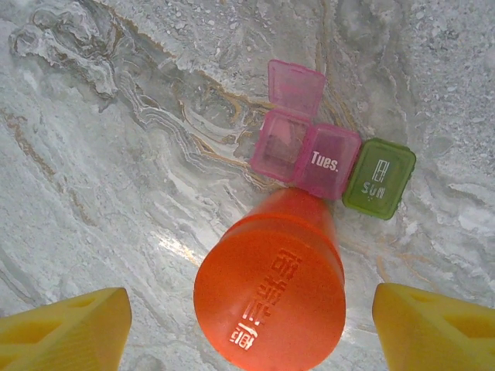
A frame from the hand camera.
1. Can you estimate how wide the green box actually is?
approximately 2.8 centimeters
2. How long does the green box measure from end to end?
approximately 4.1 centimeters
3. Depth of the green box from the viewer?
approximately 16.2 centimeters
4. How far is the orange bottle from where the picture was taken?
approximately 10.6 centimeters
